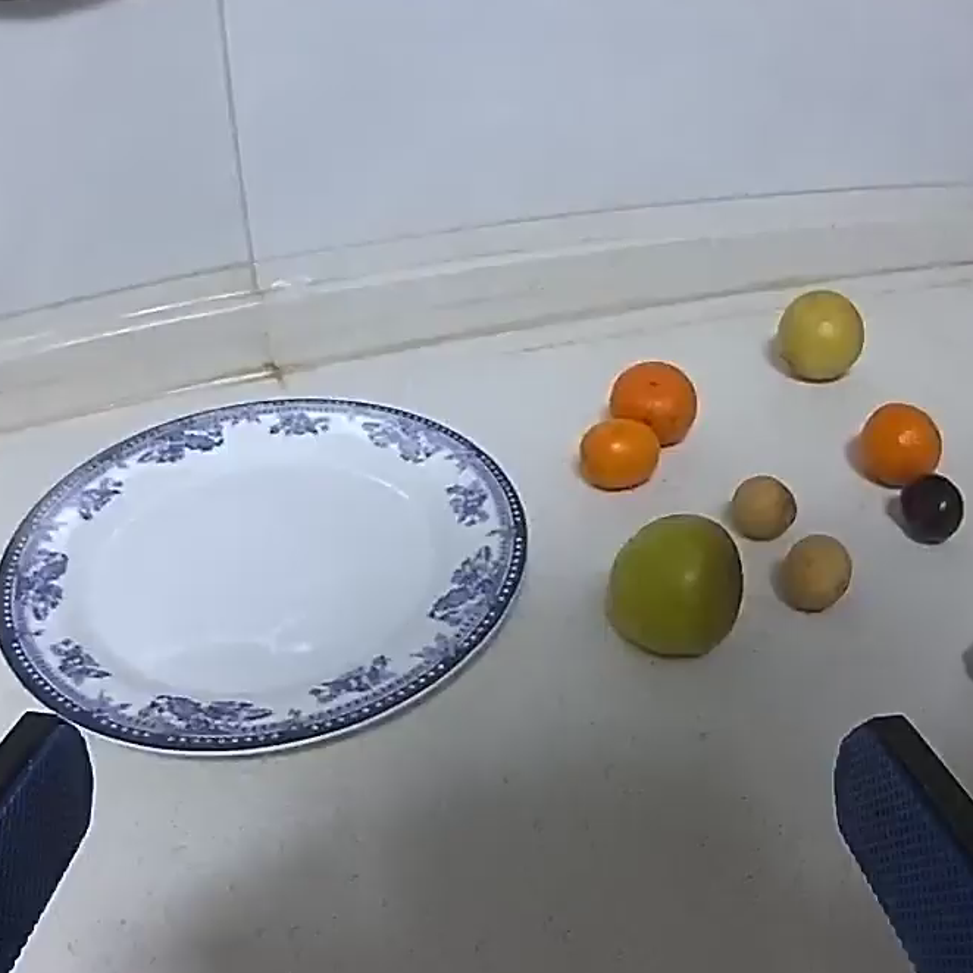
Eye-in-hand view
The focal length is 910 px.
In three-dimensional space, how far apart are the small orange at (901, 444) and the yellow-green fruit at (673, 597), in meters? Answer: 0.163 meters
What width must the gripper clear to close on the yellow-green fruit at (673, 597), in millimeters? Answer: 47 millimeters
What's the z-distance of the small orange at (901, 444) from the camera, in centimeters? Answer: 37.7 centimeters
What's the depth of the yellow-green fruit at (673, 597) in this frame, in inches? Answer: 11.5 inches
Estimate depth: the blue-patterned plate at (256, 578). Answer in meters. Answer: 0.353 meters
